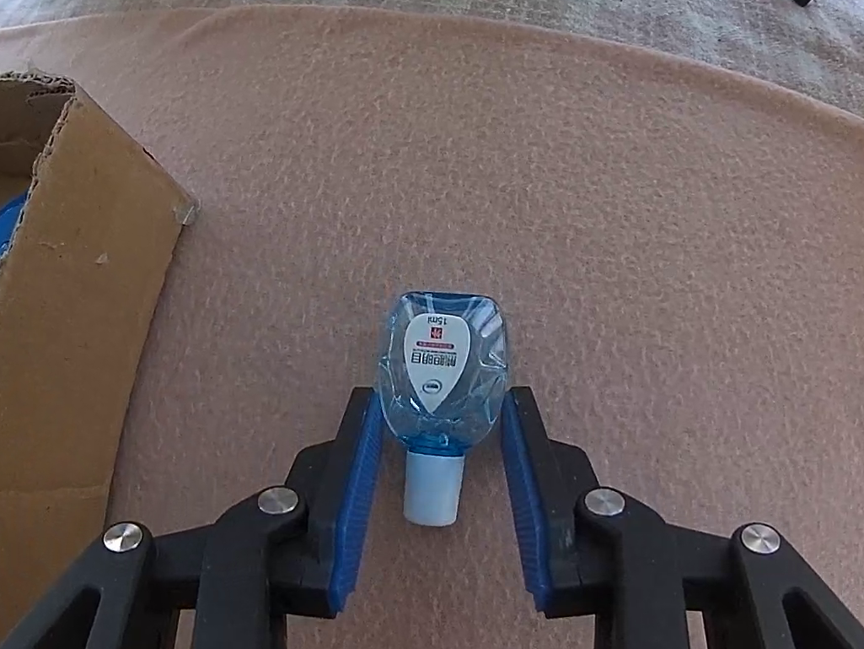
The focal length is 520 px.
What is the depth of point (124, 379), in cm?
12.8
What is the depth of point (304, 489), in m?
0.084
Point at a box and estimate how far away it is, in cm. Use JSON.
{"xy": [79, 278], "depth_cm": 10.6}
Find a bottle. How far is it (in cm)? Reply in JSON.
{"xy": [444, 346], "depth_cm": 11.2}
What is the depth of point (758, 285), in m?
0.130
